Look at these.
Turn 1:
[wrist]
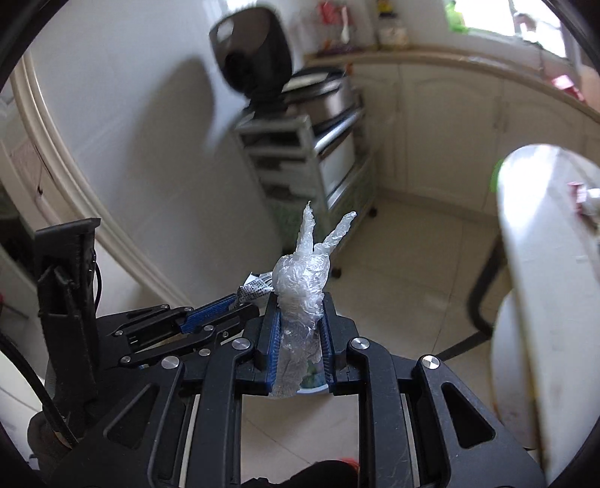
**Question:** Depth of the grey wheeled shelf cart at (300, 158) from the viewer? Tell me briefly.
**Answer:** That's 643 mm.

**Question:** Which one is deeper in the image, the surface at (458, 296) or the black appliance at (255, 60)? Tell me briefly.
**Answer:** the surface at (458, 296)

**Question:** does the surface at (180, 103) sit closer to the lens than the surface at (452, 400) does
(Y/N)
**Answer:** N

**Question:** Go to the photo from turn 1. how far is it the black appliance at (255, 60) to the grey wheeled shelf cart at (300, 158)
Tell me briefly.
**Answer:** About 311 mm apart.

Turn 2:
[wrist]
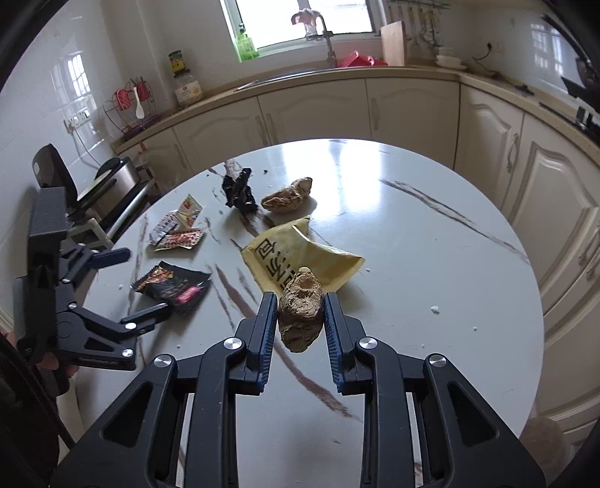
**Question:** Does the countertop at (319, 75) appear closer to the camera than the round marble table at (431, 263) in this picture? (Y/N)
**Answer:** N

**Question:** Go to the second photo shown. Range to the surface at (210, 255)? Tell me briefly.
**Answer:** About 230 mm from the camera.

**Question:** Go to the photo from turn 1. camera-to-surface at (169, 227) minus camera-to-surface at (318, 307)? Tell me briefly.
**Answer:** Something like 541 mm.

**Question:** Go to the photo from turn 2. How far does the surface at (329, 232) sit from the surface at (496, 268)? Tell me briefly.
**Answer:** Just about 161 mm.

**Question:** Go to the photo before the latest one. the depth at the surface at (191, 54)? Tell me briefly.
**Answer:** I'd say 474 mm.

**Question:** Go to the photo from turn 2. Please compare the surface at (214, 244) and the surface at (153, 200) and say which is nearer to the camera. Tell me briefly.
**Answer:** Looks like the surface at (214, 244).

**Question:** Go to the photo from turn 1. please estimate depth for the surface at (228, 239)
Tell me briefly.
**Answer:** It's roughly 861 mm from the lens.

